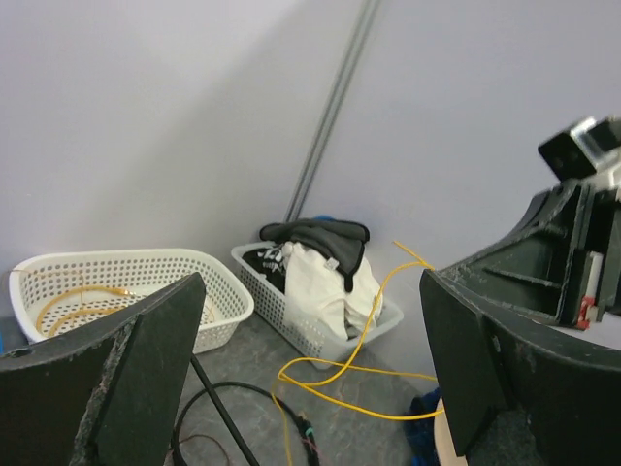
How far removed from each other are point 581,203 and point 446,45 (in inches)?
24.84

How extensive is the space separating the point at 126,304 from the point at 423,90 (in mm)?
729

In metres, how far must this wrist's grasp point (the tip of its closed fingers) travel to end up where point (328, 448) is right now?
0.54

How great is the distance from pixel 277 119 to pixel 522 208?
1.731ft

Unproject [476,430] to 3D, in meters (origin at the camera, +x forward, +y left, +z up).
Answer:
(0.097, -0.042, -0.051)

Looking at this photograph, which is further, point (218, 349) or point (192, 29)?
point (218, 349)

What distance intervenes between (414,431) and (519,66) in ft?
2.24

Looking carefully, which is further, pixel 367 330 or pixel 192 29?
pixel 367 330

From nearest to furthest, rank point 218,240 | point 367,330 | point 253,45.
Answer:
point 253,45 < point 367,330 < point 218,240

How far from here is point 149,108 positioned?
62.3cm

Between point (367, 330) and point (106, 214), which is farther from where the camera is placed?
point (367, 330)

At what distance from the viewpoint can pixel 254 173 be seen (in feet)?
2.84

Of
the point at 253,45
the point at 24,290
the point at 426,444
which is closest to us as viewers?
the point at 24,290

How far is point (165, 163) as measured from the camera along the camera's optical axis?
0.69m

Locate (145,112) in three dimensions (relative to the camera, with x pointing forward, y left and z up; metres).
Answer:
(0.619, 0.280, 0.201)

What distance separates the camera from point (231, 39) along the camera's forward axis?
66.5 cm

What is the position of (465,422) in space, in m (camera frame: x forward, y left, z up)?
(0.104, -0.041, -0.052)

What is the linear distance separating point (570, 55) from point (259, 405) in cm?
78.2

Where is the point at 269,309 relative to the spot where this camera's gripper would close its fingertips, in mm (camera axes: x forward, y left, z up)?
(637, 95, -135)

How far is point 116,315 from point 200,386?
56.2 cm

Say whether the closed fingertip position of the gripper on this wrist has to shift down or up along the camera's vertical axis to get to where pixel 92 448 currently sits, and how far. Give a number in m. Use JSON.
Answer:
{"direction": "down", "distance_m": 0.024}

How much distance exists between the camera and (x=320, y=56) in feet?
2.74

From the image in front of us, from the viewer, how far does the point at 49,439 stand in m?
0.06

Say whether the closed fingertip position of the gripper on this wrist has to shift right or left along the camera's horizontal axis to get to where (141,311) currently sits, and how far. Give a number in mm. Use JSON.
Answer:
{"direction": "left", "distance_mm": 45}

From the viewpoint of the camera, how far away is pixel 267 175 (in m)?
0.90

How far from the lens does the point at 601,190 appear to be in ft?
0.84

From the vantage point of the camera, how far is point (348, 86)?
35.90 inches
